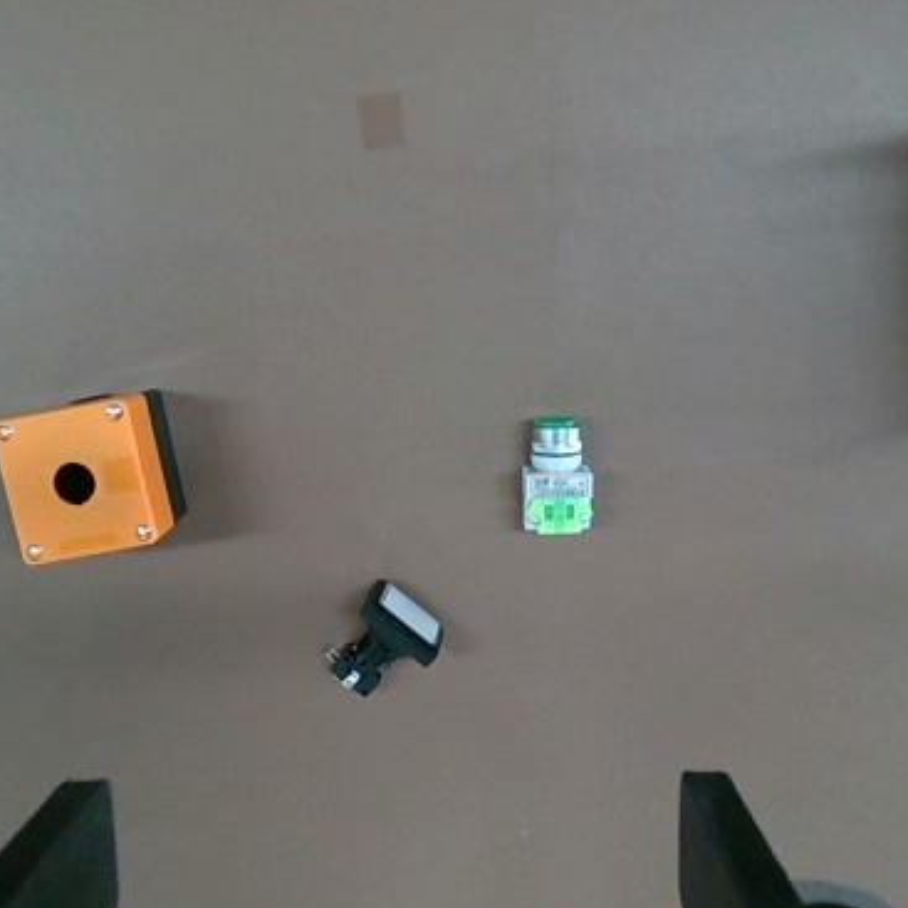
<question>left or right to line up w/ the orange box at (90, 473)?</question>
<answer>left</answer>
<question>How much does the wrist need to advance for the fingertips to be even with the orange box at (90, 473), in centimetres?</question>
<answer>33.6 centimetres</answer>
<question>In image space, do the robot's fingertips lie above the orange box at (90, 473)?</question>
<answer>no</answer>
